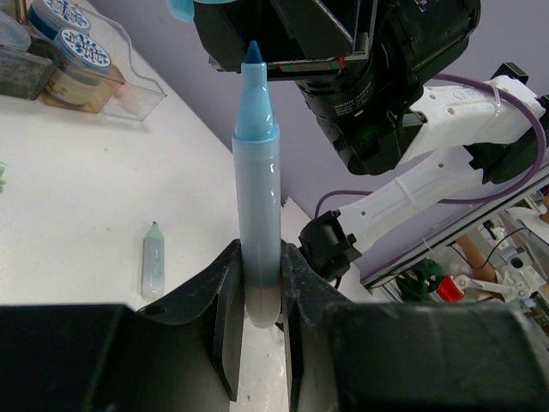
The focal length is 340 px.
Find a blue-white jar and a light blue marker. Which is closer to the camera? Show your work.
Blue-white jar: pixel (50, 16), depth ≈ 40.8 cm
Light blue marker: pixel (256, 139), depth ≈ 9.8 cm
Comparison: 9.8 < 40.8
Closer to the camera: light blue marker
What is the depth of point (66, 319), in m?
0.034
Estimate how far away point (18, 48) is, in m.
0.346
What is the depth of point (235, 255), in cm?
12.1
